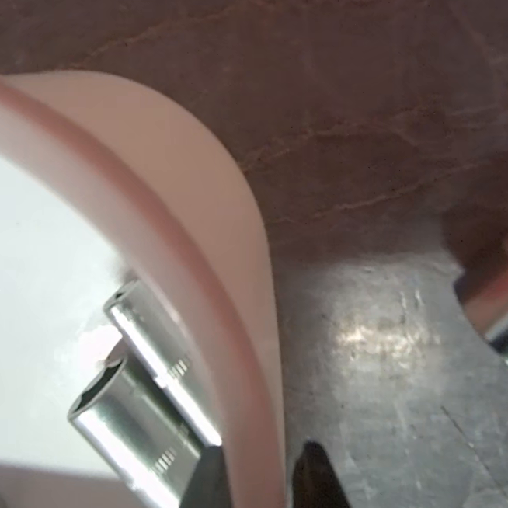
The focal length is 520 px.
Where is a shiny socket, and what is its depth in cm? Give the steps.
Pixel: (127, 419)
Endpoints: (109, 464), (174, 408)
Size in the image = √((174 − 109)² + (464 − 408)²) = 86 px
Actual size ≈ 2.1 cm
Depth = focal length × actual size ÷ size in the image = 520 × 2.1 ÷ 86 = 12.7 cm
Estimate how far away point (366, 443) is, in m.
0.137
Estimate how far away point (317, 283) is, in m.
0.126
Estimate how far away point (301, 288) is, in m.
0.127
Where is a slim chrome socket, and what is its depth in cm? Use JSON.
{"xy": [127, 310], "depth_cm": 12.4}
